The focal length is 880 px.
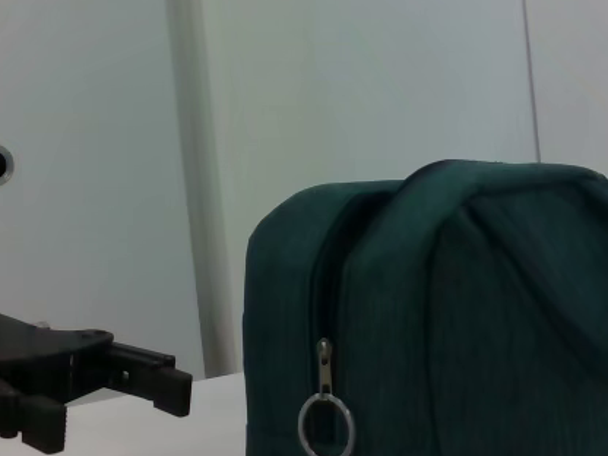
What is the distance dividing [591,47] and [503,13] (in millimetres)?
100

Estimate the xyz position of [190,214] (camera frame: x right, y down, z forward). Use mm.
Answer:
(-188, -23, 1462)

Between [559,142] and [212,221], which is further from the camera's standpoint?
[212,221]

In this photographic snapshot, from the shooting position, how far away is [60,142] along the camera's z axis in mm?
1404

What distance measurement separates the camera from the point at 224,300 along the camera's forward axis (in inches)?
56.06

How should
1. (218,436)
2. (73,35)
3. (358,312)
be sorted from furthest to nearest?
(73,35) > (218,436) > (358,312)

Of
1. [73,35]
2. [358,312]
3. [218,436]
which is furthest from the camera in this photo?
[73,35]

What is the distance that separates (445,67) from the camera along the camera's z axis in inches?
32.92

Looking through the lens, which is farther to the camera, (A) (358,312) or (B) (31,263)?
(B) (31,263)

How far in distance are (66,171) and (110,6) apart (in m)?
0.275

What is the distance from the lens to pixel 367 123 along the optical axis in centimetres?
96.8

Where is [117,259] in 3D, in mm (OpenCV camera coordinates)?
(-304, 51, 1435)

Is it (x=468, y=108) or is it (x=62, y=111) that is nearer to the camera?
(x=468, y=108)

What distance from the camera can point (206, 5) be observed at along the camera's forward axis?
1.311m

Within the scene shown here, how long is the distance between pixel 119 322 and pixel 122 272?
81 millimetres

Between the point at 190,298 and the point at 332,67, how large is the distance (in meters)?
0.580

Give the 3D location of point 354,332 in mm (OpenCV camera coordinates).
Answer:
(22, 45, 388)

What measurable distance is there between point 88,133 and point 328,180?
1.707 ft

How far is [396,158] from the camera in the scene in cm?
92.6

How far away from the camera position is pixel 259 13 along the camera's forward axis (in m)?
1.161

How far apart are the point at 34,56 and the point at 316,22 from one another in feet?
1.854

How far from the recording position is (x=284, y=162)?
1155mm

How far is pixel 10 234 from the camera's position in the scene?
55.25 inches
